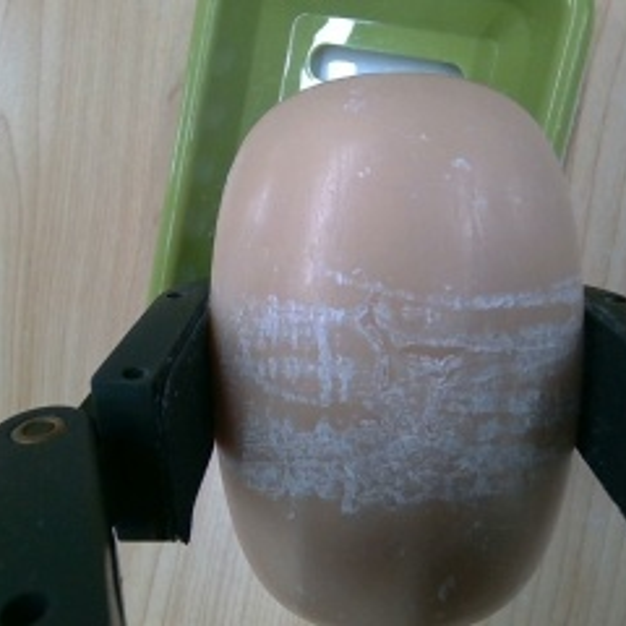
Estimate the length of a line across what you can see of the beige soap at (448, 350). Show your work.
Actual size ≈ 4.8 cm
Endpoints: (215, 350), (577, 350)
Apparent size = 577 - 215 = 362 px
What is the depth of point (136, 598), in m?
0.192
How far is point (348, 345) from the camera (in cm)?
6.6
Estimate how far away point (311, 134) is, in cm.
6.8
